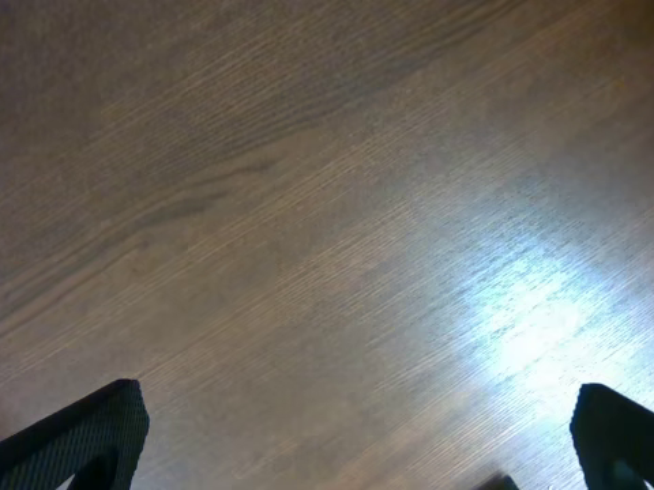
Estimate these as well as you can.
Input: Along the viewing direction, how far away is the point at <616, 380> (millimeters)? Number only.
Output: 354
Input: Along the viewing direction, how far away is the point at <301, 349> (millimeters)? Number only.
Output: 323
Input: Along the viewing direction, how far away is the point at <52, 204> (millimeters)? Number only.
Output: 290
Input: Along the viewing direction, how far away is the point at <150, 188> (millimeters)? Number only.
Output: 294
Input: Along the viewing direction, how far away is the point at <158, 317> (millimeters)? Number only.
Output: 309
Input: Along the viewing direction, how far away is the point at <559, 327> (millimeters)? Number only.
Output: 340
